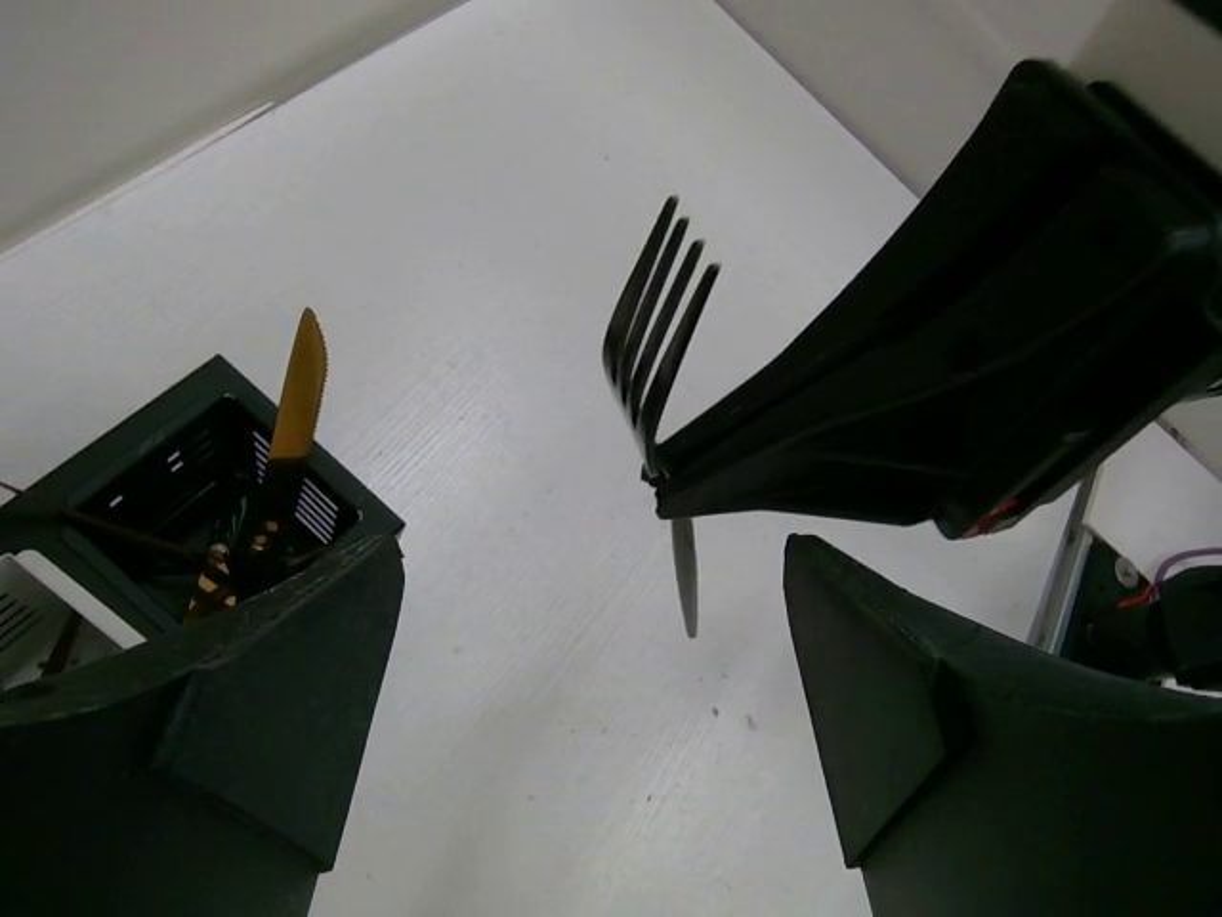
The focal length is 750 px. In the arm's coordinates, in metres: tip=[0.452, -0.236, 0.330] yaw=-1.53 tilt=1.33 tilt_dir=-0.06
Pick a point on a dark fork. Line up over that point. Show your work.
Dark fork: at (638, 386)
Going straight down, the gripper lands at: (397, 710)
Error right in the image ≈ 0.009 m
Error up in the image ≈ 0.036 m
Image right, in the arm's axes = (cos(yaw), sin(yaw)) = (cos(-1.53), sin(-1.53)) = (0.041, -0.999)
Image up, in the arm's axes = (-sin(yaw), cos(yaw)) = (0.999, 0.041)
Move = error right × image right + error up × image up = 0.009 × (0.041, -0.999) + 0.036 × (0.999, 0.041) = (0.036, -0.008) m
Target = tip + move = (0.452, -0.236) + (0.036, -0.008) = (0.488, -0.244) m
Distance to move = √(0.036² + (-0.008)²) = 0.037 m
Lined up to begin with (within 0.02 m)? 0.037 ≥ 0.02, so no
